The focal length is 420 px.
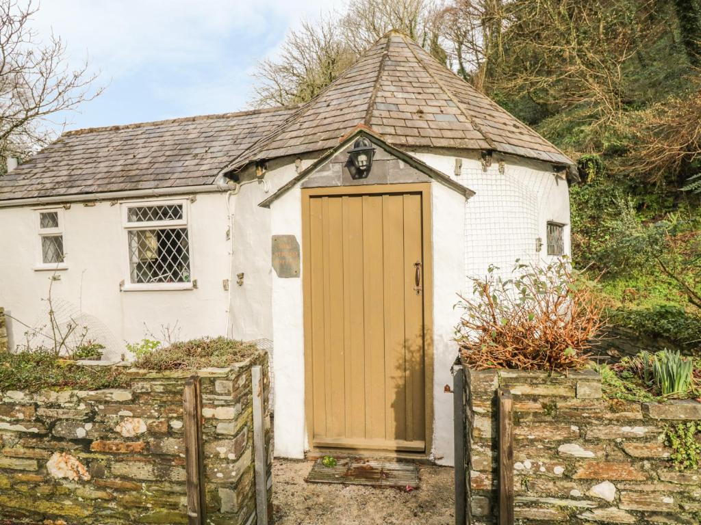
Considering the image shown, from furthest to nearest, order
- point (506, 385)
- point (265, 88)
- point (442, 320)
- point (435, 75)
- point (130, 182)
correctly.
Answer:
1. point (265, 88)
2. point (130, 182)
3. point (435, 75)
4. point (442, 320)
5. point (506, 385)

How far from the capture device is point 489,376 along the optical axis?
2.88 meters

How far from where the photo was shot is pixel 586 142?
11758 mm

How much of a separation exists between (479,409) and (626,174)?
10574 mm

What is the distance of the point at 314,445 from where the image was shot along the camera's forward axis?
498cm

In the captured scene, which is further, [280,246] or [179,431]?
[280,246]

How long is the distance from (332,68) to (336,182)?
16.5m

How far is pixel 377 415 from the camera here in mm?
4875

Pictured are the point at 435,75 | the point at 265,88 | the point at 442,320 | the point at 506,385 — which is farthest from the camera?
the point at 265,88

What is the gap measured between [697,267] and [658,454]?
6916 mm

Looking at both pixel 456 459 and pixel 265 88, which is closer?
pixel 456 459

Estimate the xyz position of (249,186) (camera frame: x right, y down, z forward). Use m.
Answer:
(-1.45, -1.09, 5.99)

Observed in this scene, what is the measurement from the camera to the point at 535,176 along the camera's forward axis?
5.80 metres

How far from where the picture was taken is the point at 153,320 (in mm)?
7391

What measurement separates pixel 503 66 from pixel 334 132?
13146mm

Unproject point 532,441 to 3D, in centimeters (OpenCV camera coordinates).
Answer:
(126, 124, 288)

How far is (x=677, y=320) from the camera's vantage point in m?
5.96

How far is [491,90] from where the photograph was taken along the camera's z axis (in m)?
16.5

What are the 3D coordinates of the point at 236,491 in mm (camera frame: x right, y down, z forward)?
(-853, 1718, 3111)

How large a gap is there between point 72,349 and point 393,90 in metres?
6.83

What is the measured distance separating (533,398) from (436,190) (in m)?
2.56

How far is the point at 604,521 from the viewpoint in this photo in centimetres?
283
